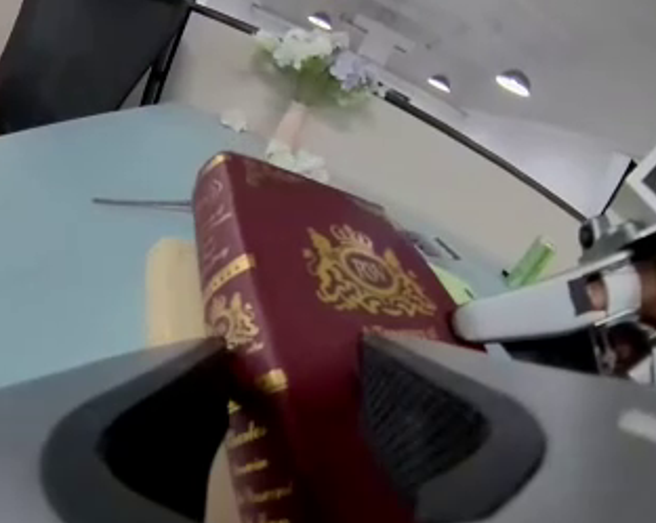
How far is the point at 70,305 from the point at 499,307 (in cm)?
26.2

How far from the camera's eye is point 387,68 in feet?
18.97

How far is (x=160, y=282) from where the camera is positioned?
8.16 inches

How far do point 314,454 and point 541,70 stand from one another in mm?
6172

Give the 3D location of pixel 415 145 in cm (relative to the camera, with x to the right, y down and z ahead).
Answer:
(24.0, -29.9, 79.7)

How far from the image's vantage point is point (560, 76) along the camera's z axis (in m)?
3.78

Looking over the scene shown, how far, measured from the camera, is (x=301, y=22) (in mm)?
5459

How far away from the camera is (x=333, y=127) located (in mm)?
757

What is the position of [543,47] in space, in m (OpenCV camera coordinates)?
(3.298, -2.885, 3.529)

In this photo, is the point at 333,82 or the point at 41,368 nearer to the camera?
the point at 41,368

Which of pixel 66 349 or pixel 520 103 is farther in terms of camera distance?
pixel 520 103

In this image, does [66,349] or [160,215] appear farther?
[160,215]

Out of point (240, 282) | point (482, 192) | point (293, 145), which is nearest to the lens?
point (240, 282)

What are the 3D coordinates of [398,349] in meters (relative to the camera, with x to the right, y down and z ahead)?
(0.020, 0.026, 0.093)

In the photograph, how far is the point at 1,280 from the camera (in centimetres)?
14.9

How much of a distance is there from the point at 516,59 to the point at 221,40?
5.71 metres

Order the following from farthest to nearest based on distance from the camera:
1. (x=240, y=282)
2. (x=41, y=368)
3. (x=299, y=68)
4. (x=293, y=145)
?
(x=293, y=145), (x=299, y=68), (x=41, y=368), (x=240, y=282)

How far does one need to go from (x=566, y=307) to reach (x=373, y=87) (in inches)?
25.85

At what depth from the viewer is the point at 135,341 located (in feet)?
0.61

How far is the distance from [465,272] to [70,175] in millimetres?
723

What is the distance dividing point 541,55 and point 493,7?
1179 mm

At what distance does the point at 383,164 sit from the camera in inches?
32.23

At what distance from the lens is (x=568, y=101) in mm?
3812
